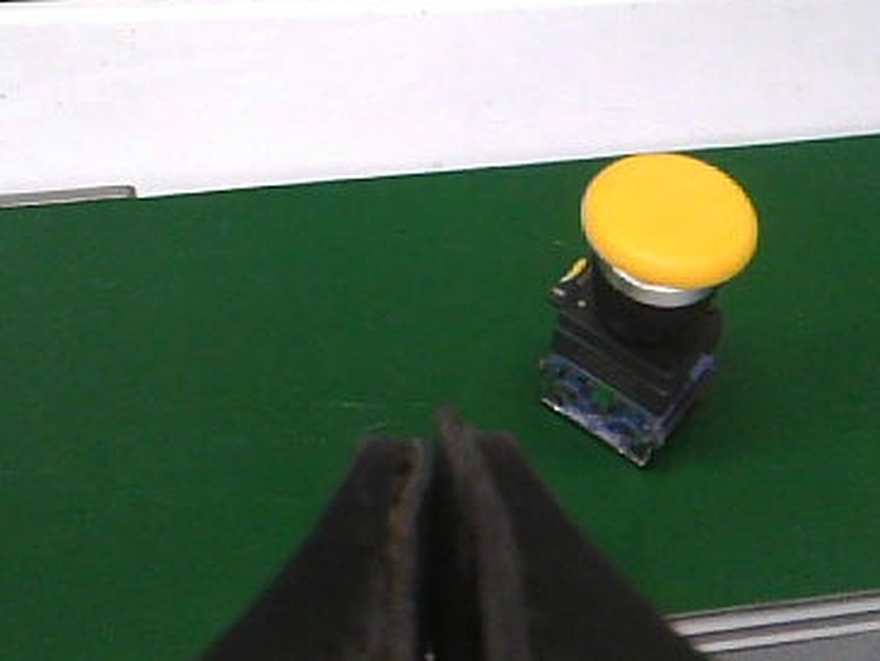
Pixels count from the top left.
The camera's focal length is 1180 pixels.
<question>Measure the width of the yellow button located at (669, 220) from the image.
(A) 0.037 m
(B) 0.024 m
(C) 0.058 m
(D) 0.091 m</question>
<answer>A</answer>
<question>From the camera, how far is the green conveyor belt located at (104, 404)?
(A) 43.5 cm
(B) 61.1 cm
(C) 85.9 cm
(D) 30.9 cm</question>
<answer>D</answer>
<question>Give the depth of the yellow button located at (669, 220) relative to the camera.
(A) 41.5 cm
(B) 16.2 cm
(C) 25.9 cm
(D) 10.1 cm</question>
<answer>C</answer>
